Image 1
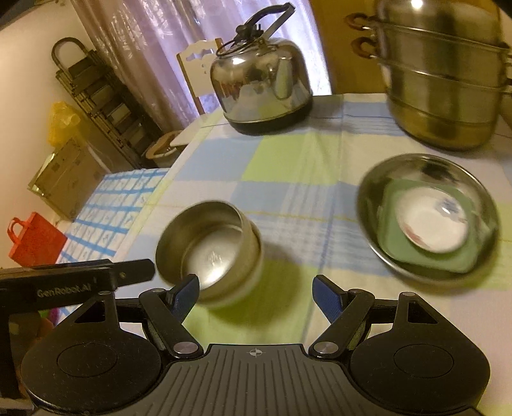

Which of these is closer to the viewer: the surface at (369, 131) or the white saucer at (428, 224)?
white saucer at (428, 224)
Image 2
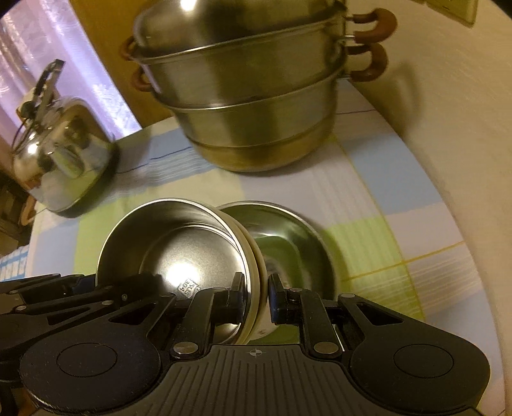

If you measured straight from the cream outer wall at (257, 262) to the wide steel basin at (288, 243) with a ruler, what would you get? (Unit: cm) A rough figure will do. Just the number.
15
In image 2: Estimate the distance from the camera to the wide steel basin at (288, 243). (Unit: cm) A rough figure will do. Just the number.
28
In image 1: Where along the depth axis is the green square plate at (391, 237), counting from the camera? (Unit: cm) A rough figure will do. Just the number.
27
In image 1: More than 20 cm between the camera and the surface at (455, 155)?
yes
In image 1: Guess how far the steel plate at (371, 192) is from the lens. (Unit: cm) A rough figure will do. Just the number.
29
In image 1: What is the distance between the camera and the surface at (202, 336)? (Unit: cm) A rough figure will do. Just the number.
27
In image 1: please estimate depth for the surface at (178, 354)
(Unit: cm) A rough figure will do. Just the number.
5
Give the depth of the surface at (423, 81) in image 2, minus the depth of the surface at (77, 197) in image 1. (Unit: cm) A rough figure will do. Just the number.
-100
